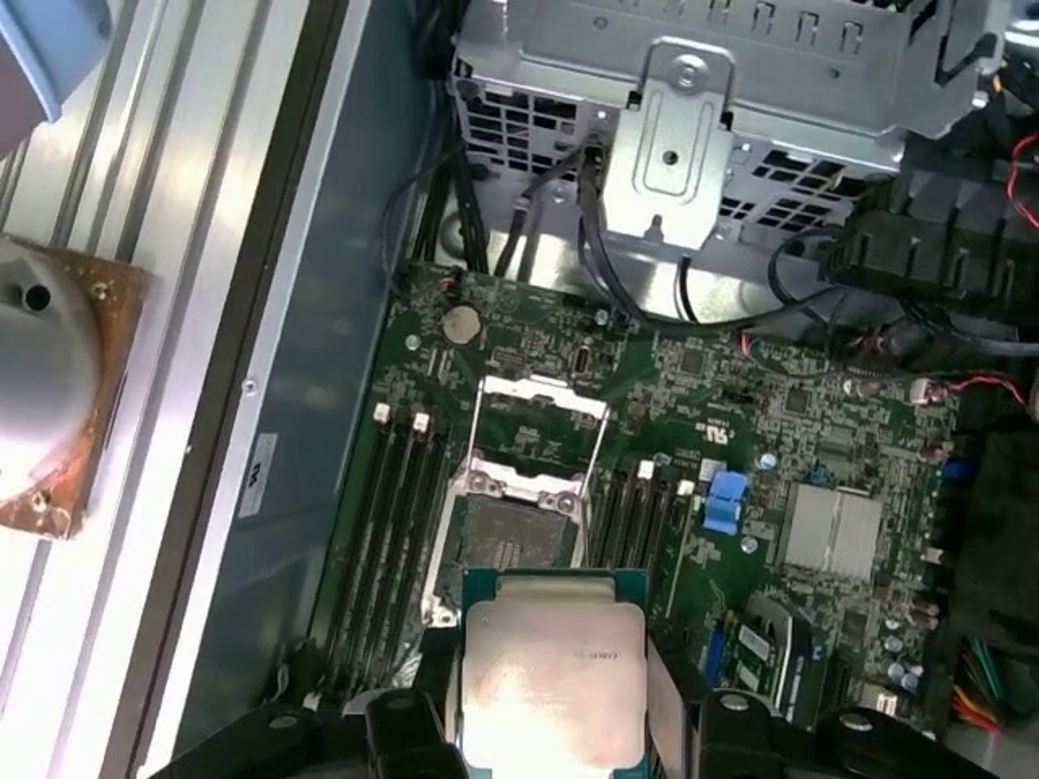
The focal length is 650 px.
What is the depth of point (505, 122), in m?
0.305
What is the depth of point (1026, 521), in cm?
27.2
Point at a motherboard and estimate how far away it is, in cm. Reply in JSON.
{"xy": [539, 430], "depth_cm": 33.7}
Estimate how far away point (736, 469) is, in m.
0.334
